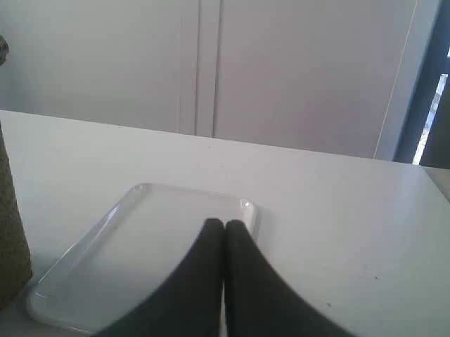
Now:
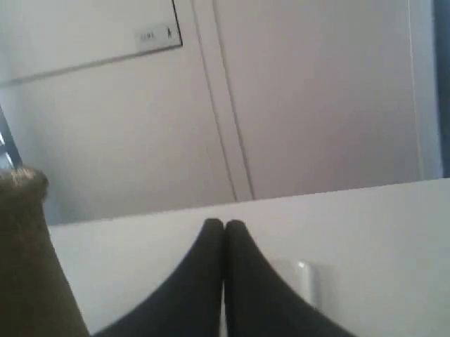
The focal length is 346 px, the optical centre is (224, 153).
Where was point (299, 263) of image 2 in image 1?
[245, 201]
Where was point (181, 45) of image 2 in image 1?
out of view
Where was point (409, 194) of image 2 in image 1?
[361, 167]
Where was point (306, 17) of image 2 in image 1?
out of view
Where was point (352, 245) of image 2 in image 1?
[298, 197]
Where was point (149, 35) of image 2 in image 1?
out of view
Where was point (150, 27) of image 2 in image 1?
out of view
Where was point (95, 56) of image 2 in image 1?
out of view
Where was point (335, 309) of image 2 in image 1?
[269, 247]
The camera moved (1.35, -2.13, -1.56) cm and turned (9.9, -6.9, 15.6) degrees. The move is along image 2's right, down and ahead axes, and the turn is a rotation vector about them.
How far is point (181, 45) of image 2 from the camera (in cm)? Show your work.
Match in image 1: out of view, so can't triangulate
Estimated depth ≈ 104.2 cm
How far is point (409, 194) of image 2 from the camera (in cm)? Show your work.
Match in image 1: (361, 167)
Lens distortion: small
Without the rotation = (361, 167) rotated by (-9.9, 6.9, -15.6) degrees = (421, 183)
Parallax in x = 421 - 409 = 12 px
Pixels from centre = 421 - 224 = 197 px
Depth = (focal length * move right - pixels from centre * move ahead) / parallax = (346 * 1.35 - 197 * (-1.56)) / 12 = (467.1 - (-307.32)) / 12 = 774.42 / 12 = 64.5 cm
